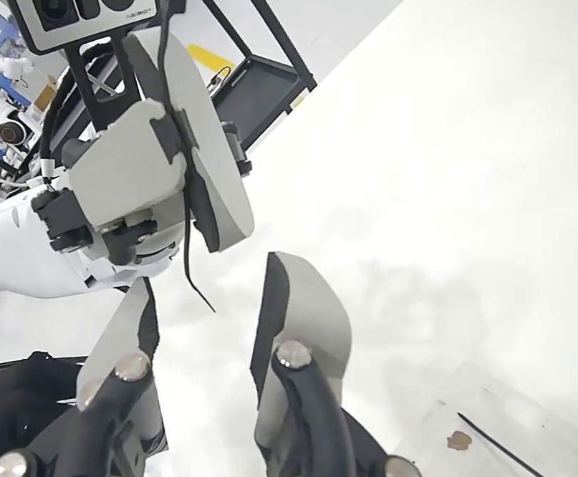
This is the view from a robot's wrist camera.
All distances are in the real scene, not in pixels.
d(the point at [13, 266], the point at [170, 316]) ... 201 mm
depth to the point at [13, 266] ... 267 mm
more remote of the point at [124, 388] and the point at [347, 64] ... The point at [347, 64]
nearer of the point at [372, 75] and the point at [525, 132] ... The point at [525, 132]
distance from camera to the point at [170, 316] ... 426 mm
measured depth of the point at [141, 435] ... 68 mm
